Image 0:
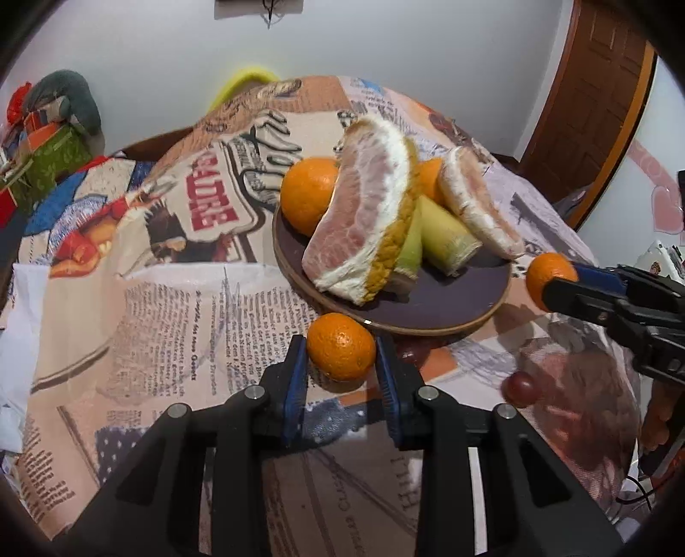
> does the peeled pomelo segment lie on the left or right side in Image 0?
Right
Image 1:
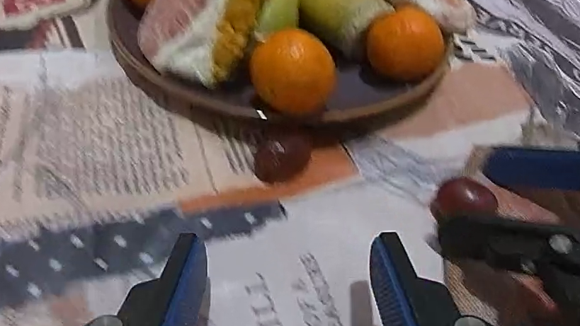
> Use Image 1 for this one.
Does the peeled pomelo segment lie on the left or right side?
Left
